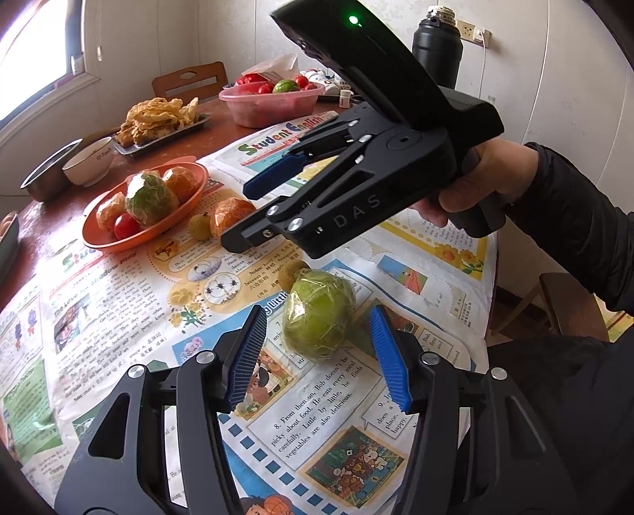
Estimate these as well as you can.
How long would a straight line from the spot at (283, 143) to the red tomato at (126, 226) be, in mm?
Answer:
Approx. 248 mm
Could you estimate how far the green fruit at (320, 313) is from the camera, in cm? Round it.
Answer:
Approx. 11 cm
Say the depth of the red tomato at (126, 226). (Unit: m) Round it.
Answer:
Approx. 0.17 m
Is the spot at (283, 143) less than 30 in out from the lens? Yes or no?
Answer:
Yes
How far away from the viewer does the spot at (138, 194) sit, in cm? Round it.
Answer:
Approx. 16 cm
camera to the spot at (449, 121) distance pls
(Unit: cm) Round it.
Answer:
Approx. 9 cm
